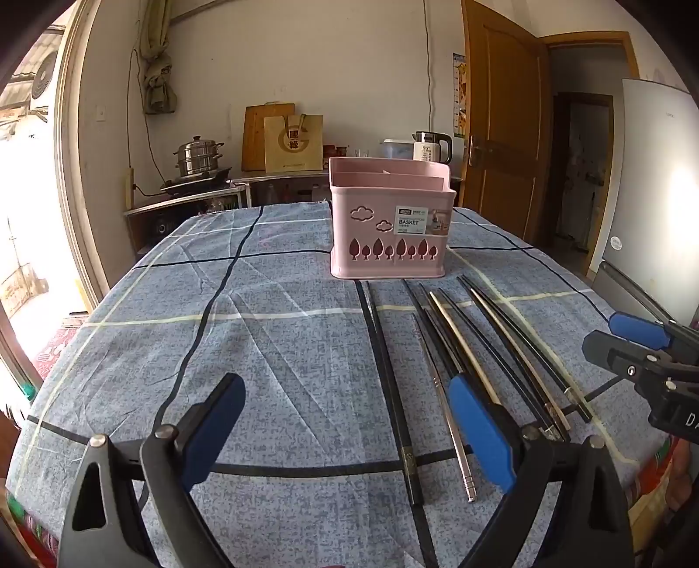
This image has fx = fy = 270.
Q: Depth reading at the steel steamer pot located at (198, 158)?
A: 111.1 centimetres
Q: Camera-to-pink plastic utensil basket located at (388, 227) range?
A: 29.3 centimetres
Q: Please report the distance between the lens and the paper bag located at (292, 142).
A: 120.7 centimetres
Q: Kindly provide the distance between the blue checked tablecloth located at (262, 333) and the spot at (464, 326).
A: 18.9 centimetres
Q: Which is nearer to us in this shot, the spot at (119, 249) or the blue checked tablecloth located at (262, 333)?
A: The blue checked tablecloth located at (262, 333)
